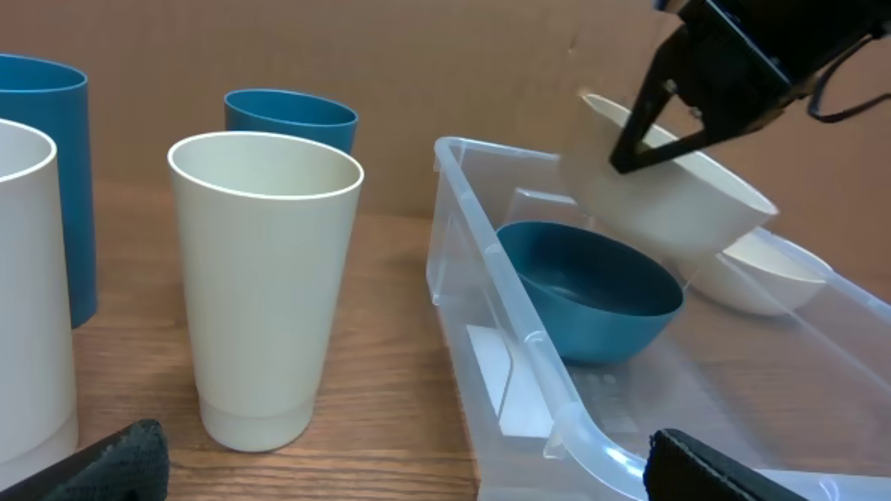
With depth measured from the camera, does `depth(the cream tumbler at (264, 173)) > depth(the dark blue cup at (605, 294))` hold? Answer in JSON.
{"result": "no"}
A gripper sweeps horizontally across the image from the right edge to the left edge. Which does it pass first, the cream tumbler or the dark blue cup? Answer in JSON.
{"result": "the dark blue cup"}
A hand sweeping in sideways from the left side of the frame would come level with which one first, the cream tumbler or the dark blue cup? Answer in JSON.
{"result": "the cream tumbler"}
